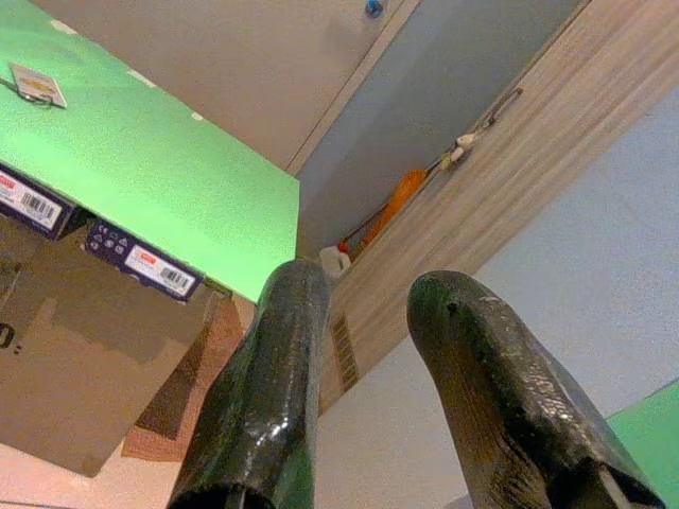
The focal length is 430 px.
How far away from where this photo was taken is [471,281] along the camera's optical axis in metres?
0.088

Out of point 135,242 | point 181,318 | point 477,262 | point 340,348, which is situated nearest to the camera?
point 135,242

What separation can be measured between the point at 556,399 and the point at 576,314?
21.23 inches

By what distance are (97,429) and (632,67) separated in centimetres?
114.7

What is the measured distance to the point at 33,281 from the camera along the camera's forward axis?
0.577 metres

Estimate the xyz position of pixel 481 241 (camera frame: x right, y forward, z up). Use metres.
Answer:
(0.303, 0.898, 0.020)

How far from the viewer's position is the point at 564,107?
0.871m

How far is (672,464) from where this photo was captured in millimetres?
377

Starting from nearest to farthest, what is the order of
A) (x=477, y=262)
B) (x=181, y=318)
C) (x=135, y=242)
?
(x=135, y=242)
(x=181, y=318)
(x=477, y=262)

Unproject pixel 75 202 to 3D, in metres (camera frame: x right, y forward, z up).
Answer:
(-0.283, 0.462, 0.053)

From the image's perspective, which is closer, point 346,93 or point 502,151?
point 502,151

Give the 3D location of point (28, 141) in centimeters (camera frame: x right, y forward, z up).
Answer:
(-35.1, 48.4, 12.4)

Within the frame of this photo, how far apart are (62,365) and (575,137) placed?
3.196 ft

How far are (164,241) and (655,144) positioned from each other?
24.82 inches

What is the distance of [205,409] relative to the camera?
6.4 cm

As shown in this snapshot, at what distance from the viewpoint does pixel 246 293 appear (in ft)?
1.715

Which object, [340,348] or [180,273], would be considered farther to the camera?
[340,348]

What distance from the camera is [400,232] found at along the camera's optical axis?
1.147 meters

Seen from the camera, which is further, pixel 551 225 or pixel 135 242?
pixel 551 225

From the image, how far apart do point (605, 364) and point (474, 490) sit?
1.601 ft

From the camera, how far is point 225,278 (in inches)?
20.54

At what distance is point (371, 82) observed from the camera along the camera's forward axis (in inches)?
49.44
